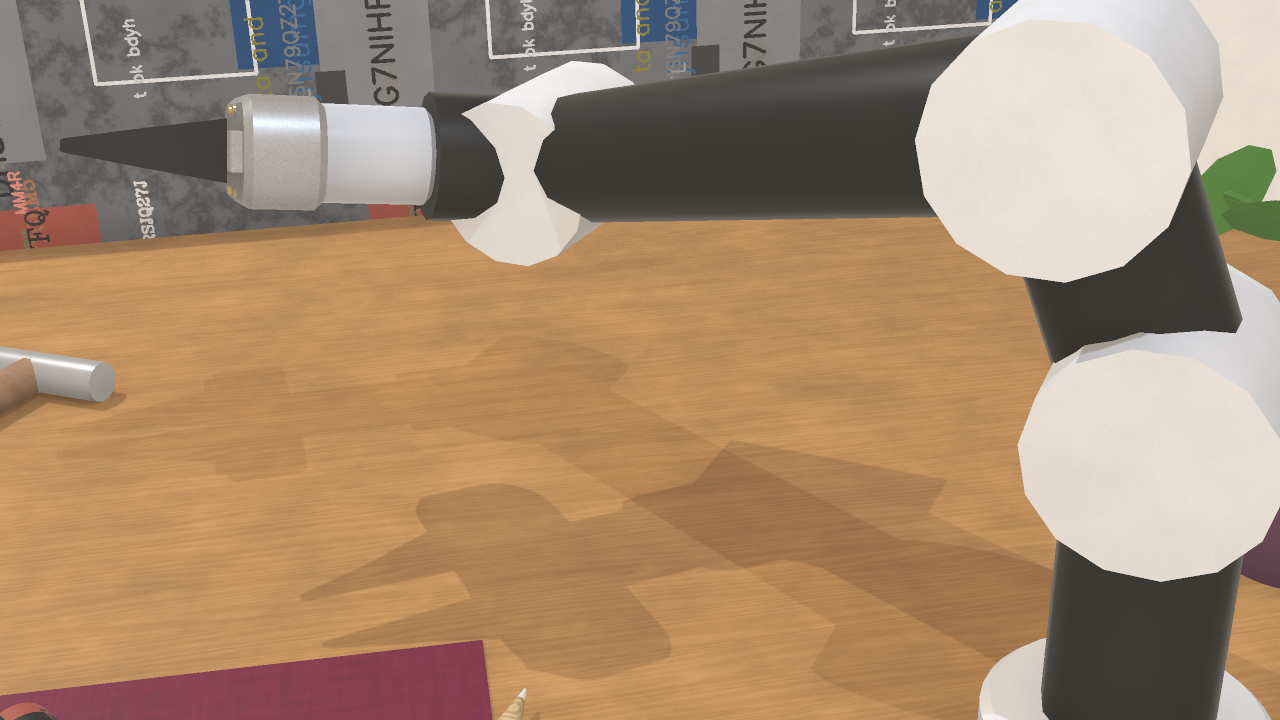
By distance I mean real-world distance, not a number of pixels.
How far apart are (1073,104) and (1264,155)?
1.096ft

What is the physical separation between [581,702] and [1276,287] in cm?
70.5

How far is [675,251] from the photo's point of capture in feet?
4.088

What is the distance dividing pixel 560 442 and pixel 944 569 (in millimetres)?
260

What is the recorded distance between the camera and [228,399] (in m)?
1.010

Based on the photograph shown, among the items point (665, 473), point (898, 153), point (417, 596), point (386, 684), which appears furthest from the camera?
point (665, 473)

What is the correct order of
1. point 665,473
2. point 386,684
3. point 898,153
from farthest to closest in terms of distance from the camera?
point 665,473, point 386,684, point 898,153

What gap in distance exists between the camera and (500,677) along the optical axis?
0.724 meters

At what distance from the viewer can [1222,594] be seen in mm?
579

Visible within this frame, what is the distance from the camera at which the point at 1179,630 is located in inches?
22.79

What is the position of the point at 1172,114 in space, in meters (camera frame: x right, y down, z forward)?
(0.171, -0.079, 0.487)

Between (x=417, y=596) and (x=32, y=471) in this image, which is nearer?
(x=417, y=596)

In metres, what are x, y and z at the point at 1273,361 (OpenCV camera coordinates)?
(0.230, 0.001, 0.550)

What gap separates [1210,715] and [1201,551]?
10.4cm

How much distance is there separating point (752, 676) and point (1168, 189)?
0.326 m

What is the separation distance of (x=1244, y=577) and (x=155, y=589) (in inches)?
22.43

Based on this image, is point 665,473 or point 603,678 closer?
point 603,678

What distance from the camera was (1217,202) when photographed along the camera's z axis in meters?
0.786

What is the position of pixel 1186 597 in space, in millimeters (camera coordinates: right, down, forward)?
(206, 90, 573)

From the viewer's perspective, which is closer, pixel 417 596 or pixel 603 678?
pixel 603 678

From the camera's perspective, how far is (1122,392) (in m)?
0.531

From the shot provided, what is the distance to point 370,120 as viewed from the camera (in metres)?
0.801

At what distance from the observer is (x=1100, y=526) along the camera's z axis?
1.818 ft
